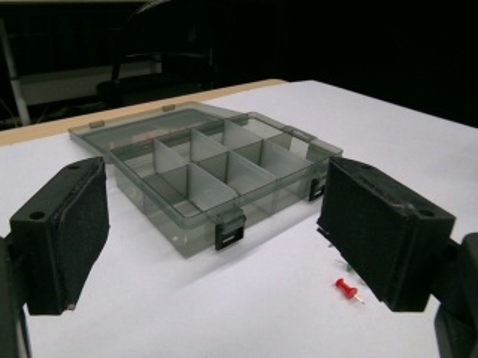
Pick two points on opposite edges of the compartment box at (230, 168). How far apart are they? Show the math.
True size ≈ 21.6 cm
Edge pixels: (126, 193), (332, 145)
Apparent size = sqrt((332 - 126)^2 + (193 - 145)^2) = 212 px
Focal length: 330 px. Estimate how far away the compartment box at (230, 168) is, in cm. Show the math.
Depth = focal length * true size / apparent size = 330 * 21.6 / 212 = 33.6 cm
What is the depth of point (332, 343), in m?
0.197
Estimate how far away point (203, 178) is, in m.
0.282
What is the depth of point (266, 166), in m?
0.350
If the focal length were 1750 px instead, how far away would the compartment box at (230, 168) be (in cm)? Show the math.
Depth = focal length * true size / apparent size = 1750 * 21.6 / 212 = 178.3 cm
